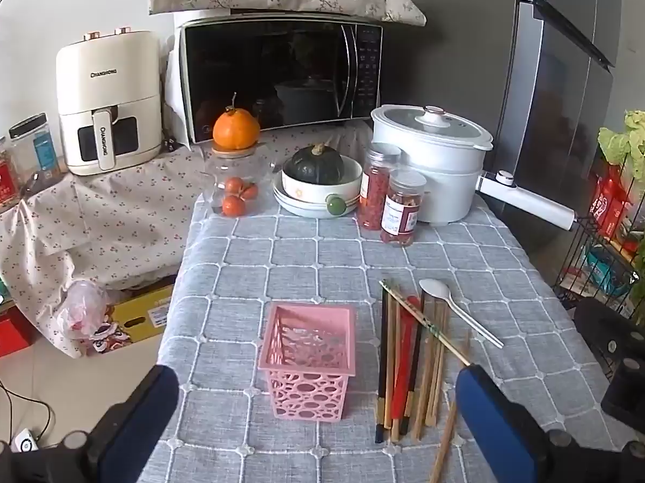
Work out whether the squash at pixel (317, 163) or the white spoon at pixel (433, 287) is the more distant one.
The squash.
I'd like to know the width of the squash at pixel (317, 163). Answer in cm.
9.7 cm.
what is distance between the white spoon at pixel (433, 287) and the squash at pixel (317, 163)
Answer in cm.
28.9 cm.
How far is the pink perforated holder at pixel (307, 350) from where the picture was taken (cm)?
33.6 cm.
